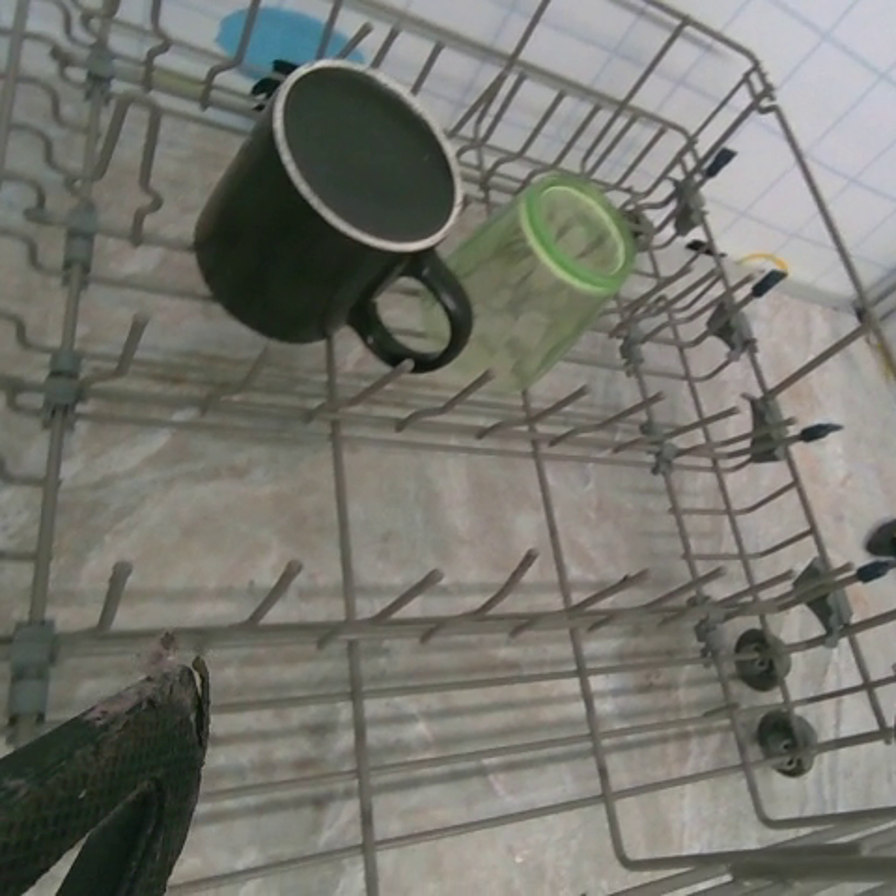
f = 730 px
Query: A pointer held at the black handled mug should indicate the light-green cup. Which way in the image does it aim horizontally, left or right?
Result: right
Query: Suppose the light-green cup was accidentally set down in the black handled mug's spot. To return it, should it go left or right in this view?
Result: right
